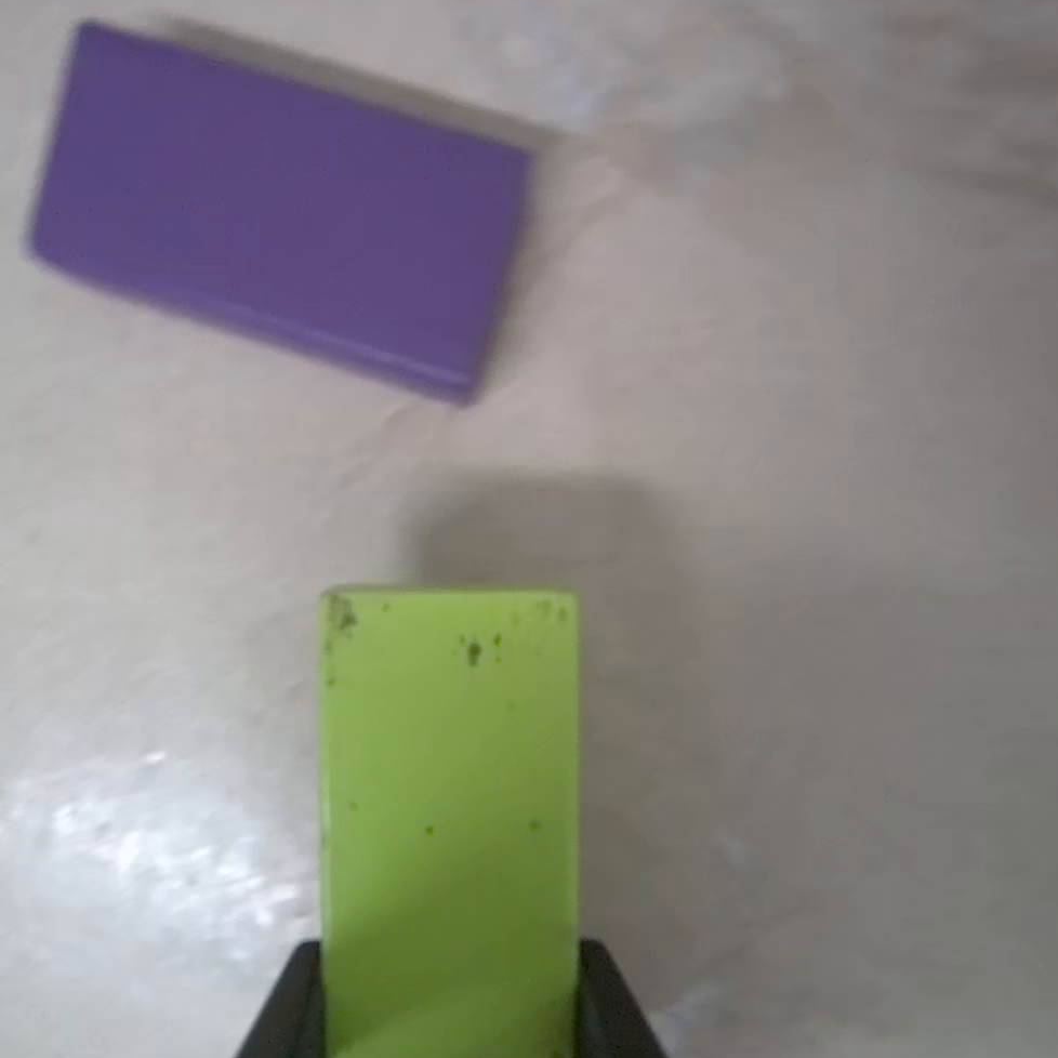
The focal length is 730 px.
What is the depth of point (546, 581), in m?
0.108
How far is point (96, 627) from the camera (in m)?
0.113
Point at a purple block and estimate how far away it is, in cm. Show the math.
Position in the image: (278, 207)
Opposite edges: (53, 129), (515, 272)
Apparent size = sqrt((515 - 53)^2 + (272 - 129)^2) = 484 px
Actual size ≈ 6.2 cm
Distance = focal length * actual size / apparent size = 730 * 6.2 / 484 = 9.4 cm
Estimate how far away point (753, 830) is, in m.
0.109
